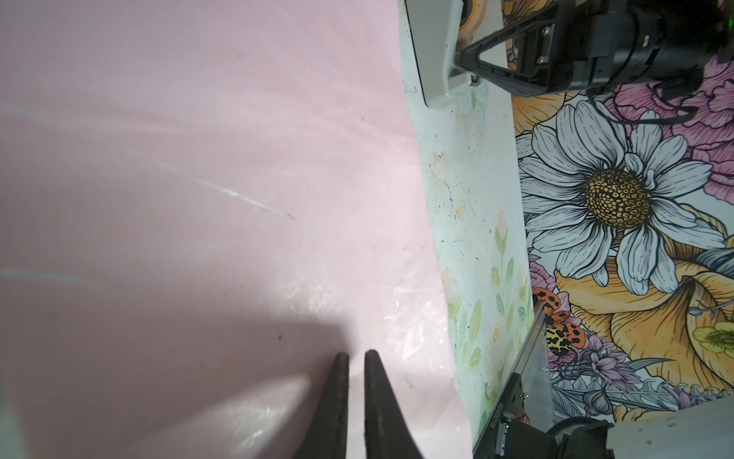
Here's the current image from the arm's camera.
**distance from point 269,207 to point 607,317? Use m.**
Approx. 0.711m.

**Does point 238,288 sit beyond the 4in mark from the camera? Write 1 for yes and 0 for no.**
0

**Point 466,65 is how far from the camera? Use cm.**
Approx. 24.7cm.

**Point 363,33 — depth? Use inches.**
Approx. 4.1in.

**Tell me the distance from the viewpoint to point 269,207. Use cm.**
Approx. 7.4cm.

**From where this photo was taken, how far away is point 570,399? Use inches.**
Approx. 23.7in.

